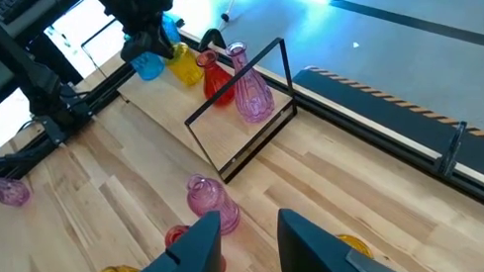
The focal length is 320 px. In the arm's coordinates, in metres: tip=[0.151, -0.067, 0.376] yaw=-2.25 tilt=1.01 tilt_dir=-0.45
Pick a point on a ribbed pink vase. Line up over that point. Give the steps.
Ribbed pink vase: at (207, 197)
Where the gripper would land: below the picture
Gap right in the picture ≈ -0.135 m
Gap up in the picture ≈ 0.190 m
Picture right, in the arm's axes = (cos(yaw), sin(yaw)) = (cos(-2.25), sin(-2.25)) = (-0.628, -0.778)
Picture up, in the arm's axes = (-sin(yaw), cos(yaw)) = (0.778, -0.628)
Move = gap right × picture right + gap up × picture up = -0.135 × (-0.628, -0.778) + 0.190 × (0.778, -0.628) = (0.233, -0.014) m
Goal = tip + move = (0.151, -0.067) + (0.233, -0.014) = (0.384, -0.081) m
Distance to move = √(0.233² + (-0.014)²) = 0.233 m
Lined up already (within 0.02 m)? 0.233 ≥ 0.02, so no
